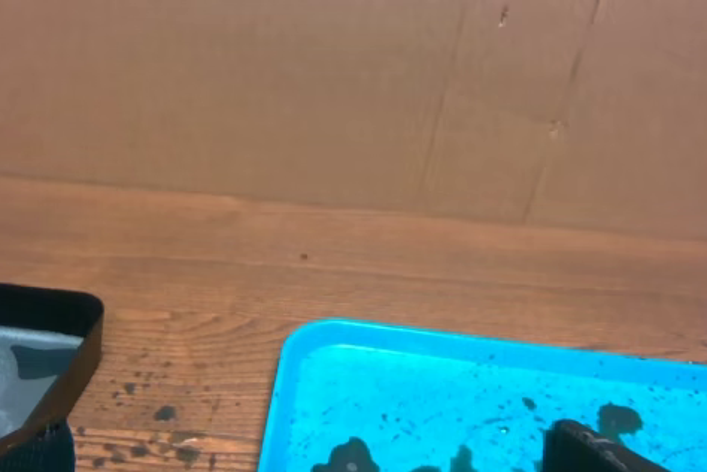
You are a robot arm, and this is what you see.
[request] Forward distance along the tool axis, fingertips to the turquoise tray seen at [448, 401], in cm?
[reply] About 19.1 cm.
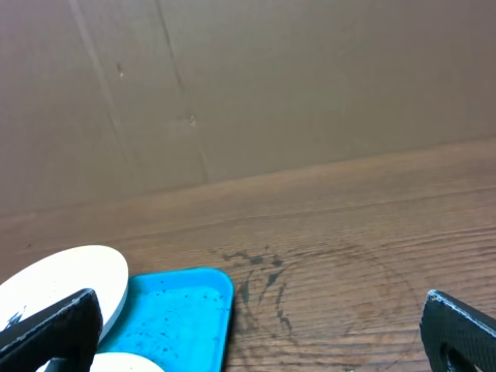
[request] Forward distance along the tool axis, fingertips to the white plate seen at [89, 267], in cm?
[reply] About 26.5 cm.
